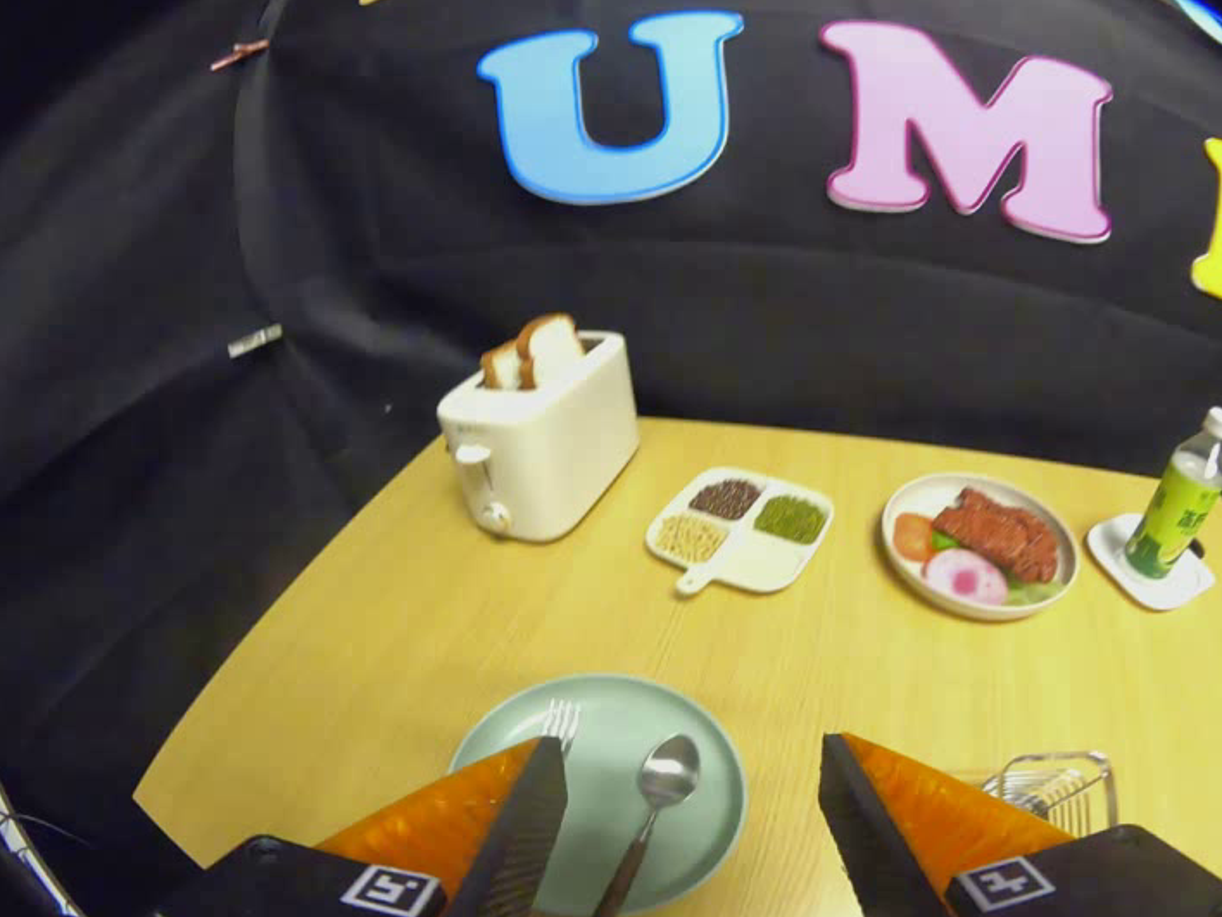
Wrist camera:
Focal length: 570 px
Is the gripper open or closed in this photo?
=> The gripper is open.
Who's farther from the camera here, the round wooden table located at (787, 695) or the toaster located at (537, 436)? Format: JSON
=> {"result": "toaster"}
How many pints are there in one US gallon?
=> Eight pints
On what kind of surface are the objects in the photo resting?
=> A light wooden table
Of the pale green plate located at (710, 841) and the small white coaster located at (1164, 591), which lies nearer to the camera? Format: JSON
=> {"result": "pale green plate"}
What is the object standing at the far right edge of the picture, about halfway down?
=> A bottle with a green label
